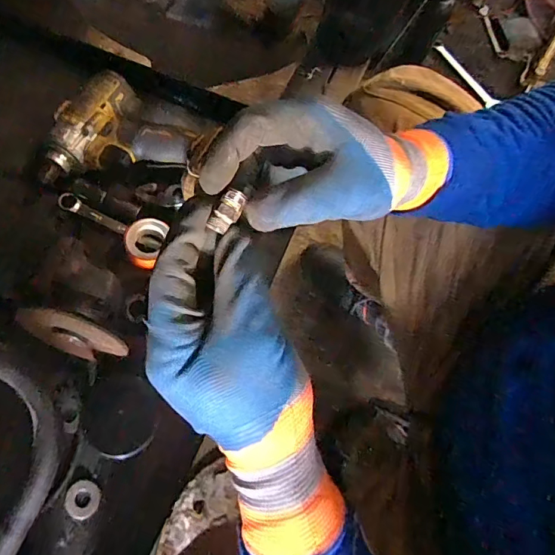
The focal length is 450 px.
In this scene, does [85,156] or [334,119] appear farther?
[85,156]

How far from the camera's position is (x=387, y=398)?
0.801 m

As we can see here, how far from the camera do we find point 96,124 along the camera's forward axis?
42.1 cm

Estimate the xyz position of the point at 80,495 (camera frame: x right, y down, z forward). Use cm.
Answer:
(-16.3, 17.5, 37.3)

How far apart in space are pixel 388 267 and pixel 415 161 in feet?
0.703

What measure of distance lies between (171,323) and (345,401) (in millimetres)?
609

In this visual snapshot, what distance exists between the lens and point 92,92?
42.9cm

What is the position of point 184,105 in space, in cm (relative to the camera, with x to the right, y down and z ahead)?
(-11.3, -21.0, 51.0)

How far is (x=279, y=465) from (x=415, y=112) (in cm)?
34.3

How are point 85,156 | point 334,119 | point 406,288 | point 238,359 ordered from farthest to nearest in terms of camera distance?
point 406,288, point 85,156, point 334,119, point 238,359

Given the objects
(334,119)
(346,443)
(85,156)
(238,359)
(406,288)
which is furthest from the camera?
(346,443)

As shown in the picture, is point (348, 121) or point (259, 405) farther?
point (348, 121)

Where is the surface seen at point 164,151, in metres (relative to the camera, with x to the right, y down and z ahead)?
(-0.116, -0.130, 0.435)

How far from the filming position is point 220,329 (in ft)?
0.790

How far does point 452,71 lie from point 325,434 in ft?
2.797

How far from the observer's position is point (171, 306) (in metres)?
0.238

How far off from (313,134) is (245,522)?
0.218 meters

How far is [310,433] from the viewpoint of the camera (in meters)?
0.255

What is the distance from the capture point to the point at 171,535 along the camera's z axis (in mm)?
672

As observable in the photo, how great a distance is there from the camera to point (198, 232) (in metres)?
0.248

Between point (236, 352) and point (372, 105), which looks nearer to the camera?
point (236, 352)

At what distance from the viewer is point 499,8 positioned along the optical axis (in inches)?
42.94

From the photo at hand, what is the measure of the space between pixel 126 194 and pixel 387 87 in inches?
11.34
